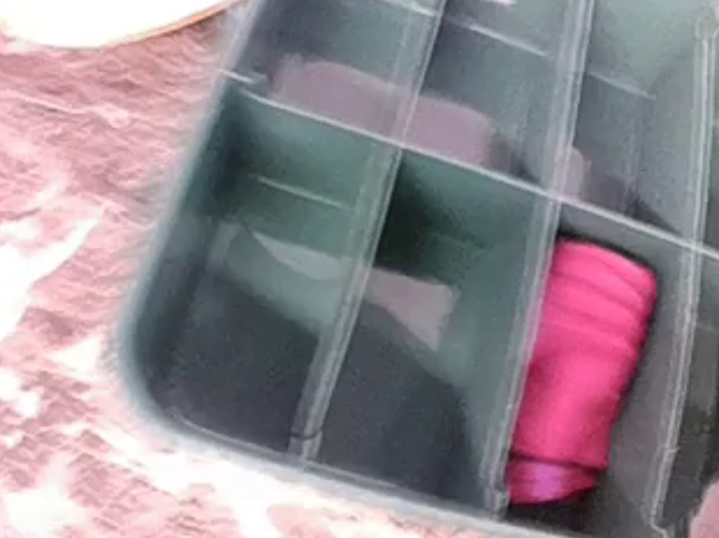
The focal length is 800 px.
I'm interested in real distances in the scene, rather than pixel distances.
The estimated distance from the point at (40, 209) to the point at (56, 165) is 2.1cm.
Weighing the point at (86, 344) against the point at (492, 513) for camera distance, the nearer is the point at (492, 513).
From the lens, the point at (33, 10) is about 31.3cm away.
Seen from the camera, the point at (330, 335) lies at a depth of 31.3cm.
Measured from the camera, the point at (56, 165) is 31.2cm away.
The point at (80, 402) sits 28.8cm from the camera.
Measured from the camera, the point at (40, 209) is 30.5cm away.
